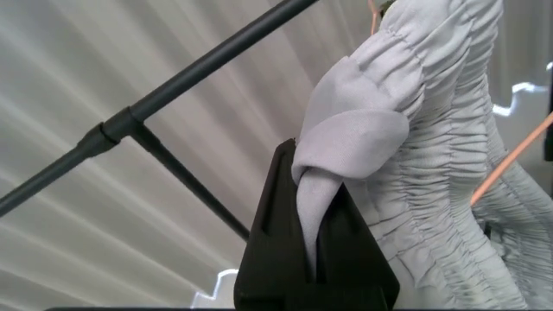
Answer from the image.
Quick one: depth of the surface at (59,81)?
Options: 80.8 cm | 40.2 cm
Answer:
80.8 cm
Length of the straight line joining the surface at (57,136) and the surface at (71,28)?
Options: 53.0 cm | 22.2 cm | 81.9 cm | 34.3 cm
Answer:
34.3 cm
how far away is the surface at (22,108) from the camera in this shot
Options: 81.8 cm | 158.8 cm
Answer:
81.8 cm
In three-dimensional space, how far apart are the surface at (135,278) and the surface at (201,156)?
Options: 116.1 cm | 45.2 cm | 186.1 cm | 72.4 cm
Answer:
72.4 cm
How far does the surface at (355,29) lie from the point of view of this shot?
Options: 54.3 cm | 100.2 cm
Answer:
100.2 cm
